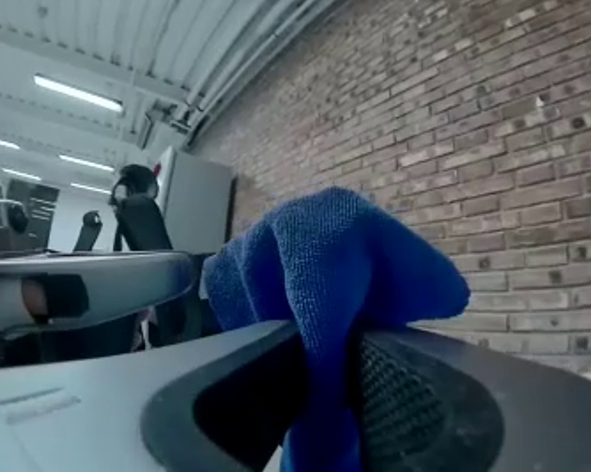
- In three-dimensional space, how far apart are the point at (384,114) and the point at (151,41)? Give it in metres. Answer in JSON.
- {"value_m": 2.64}
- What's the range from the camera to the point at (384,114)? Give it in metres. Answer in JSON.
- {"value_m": 1.00}
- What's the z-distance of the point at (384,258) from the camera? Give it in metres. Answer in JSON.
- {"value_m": 0.10}
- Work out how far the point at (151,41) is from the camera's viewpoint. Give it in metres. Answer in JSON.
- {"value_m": 2.16}
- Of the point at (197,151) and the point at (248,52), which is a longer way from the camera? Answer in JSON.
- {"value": "point at (197,151)"}
